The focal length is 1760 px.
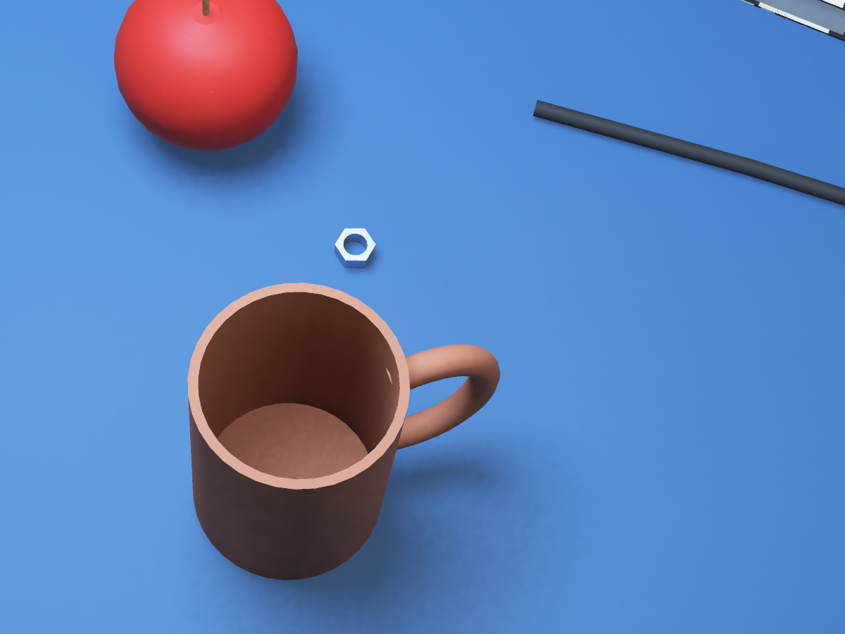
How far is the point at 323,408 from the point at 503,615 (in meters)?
0.094

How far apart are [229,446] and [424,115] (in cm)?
15.3

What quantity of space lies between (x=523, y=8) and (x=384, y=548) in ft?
0.747

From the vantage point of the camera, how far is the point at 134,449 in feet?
1.982

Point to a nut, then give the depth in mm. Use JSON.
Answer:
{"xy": [356, 237], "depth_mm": 642}

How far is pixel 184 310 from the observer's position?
0.627 m

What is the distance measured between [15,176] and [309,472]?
15.6 centimetres

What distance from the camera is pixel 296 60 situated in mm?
631

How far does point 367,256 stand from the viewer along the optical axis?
63.5cm

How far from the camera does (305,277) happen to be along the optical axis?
2.090ft

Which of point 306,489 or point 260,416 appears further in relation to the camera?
point 260,416

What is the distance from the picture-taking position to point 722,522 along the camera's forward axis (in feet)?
2.020

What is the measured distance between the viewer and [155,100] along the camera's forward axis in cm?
61.1

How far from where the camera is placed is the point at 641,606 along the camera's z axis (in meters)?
0.600

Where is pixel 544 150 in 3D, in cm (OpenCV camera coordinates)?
(4.6, -6.3, 66.9)

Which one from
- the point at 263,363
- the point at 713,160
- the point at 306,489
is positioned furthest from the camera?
the point at 713,160

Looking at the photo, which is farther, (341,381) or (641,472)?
(641,472)

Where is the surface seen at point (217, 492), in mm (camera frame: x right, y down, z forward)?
(-62, 53, 536)
